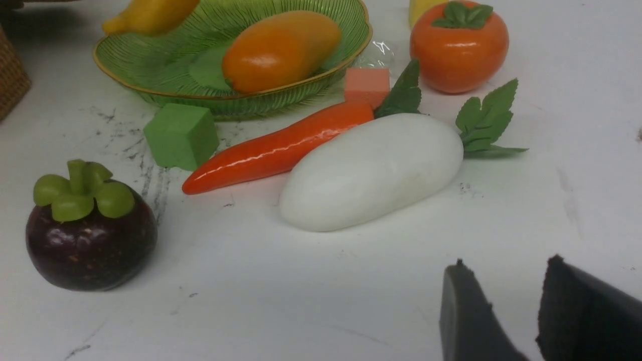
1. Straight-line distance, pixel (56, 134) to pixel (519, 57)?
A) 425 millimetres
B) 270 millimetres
A
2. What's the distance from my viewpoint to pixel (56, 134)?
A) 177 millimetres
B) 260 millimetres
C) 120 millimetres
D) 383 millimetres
D
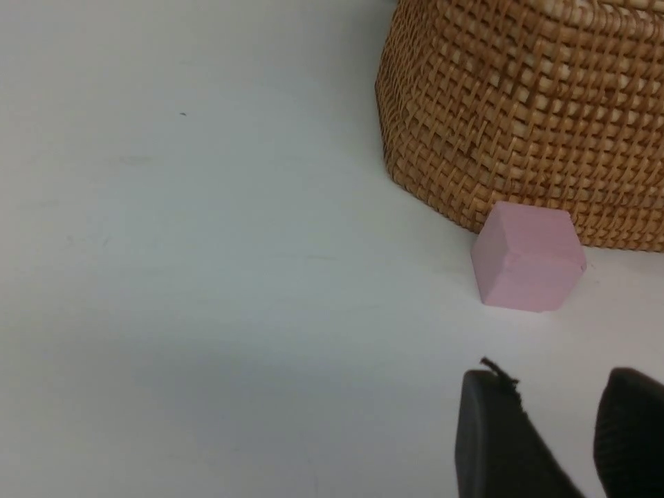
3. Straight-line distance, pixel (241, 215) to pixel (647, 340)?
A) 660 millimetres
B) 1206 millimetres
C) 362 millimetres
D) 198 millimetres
D
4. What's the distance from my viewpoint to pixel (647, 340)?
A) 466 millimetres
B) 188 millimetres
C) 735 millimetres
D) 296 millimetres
D
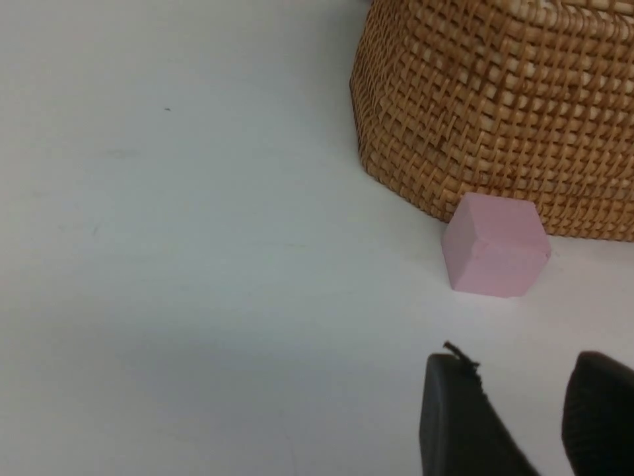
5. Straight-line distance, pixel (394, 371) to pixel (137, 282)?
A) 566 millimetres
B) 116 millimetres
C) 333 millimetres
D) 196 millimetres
B
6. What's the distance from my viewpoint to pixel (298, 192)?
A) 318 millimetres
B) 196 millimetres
A
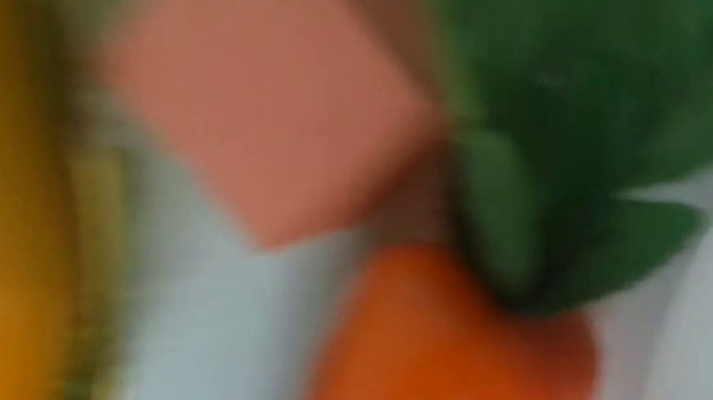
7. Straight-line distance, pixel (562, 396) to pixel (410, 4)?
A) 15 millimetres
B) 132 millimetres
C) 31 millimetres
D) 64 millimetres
D
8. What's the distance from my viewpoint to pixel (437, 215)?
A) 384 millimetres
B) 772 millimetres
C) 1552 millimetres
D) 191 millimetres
D
